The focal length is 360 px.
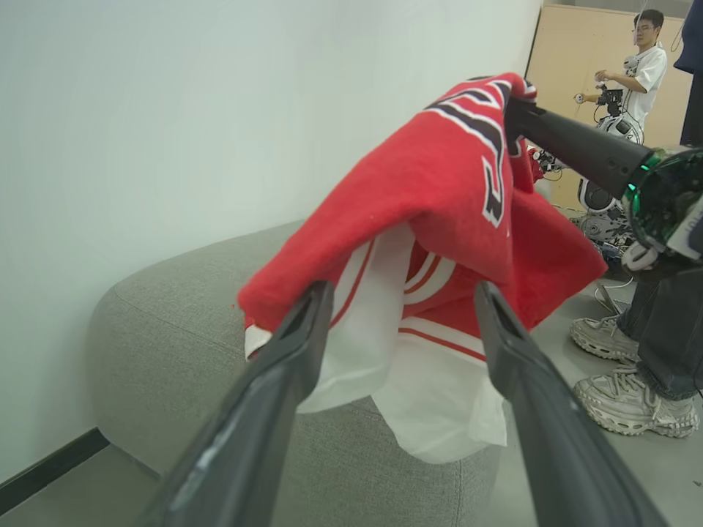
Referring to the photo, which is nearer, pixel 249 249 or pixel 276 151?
pixel 249 249

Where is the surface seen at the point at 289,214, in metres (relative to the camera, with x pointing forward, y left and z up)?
(0.875, 0.142, 0.115)

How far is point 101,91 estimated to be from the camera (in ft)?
1.619

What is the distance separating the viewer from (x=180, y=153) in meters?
0.611

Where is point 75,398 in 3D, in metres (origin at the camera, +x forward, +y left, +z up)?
(0.592, 0.434, -0.214)

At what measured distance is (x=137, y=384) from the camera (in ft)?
1.489

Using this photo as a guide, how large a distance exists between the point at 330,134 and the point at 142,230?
1.631 ft

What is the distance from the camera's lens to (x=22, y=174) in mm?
455

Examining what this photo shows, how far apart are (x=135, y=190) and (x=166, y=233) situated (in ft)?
0.294

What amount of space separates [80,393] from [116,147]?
387mm

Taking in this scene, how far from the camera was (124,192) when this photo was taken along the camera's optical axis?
56.0 centimetres

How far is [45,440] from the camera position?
1.859 feet

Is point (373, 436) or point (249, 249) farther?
point (249, 249)

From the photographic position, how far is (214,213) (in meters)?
0.707

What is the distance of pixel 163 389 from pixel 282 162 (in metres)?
0.526

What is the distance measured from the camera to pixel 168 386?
42.7 cm

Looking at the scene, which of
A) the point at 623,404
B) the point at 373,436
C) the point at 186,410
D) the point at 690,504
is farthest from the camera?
the point at 623,404
